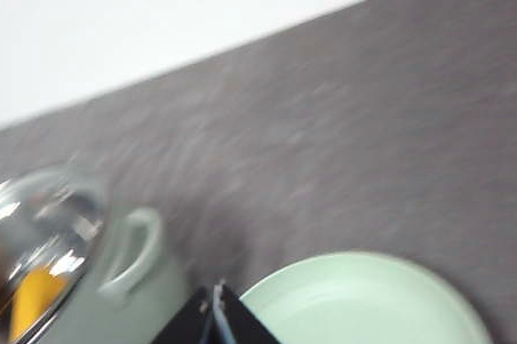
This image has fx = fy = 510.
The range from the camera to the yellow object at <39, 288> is 0.457 meters.
